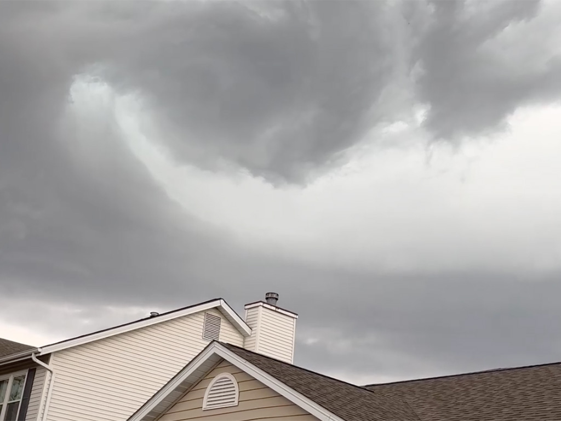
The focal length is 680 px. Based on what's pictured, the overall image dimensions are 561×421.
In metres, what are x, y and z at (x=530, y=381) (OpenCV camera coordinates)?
(6.03, 4.12, 16.42)

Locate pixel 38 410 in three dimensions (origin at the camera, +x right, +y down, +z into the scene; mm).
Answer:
(-7580, 6261, 21281)

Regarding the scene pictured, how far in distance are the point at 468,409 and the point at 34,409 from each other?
13585 mm

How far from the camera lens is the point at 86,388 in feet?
74.0

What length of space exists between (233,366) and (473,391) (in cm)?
604

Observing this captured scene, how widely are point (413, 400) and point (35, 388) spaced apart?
12.1 m

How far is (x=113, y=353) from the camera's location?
23562 mm

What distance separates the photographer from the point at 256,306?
1063 inches

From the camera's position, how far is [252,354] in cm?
1584

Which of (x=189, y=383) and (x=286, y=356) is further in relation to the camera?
(x=286, y=356)

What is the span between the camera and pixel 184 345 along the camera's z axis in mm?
25531

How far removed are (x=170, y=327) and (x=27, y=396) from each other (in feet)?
18.0

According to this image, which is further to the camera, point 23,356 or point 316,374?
point 23,356

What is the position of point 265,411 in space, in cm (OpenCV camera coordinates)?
(-31, 426, 1445)

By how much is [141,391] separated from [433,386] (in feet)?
34.8

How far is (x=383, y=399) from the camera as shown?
17188mm

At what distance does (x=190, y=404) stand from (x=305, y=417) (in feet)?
12.5

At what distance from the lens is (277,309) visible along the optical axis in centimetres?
2734

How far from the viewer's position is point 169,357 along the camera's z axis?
81.8 ft

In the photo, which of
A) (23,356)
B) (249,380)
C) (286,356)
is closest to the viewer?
(249,380)

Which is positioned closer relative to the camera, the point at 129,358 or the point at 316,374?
the point at 316,374

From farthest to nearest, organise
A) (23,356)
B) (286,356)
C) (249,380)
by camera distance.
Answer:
(286,356), (23,356), (249,380)

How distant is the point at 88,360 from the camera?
2283 cm
